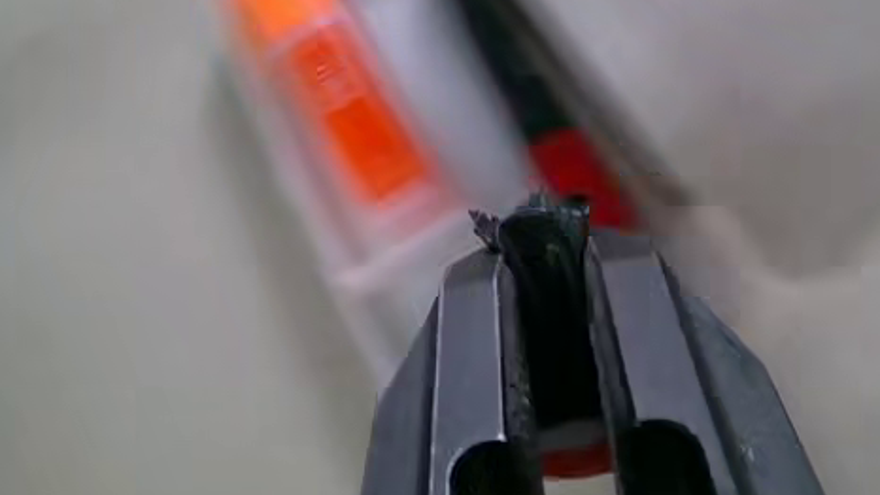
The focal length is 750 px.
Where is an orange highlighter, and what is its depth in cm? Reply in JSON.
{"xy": [306, 46], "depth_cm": 22.2}
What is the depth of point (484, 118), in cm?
22.0
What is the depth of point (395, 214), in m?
0.198
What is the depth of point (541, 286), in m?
0.091
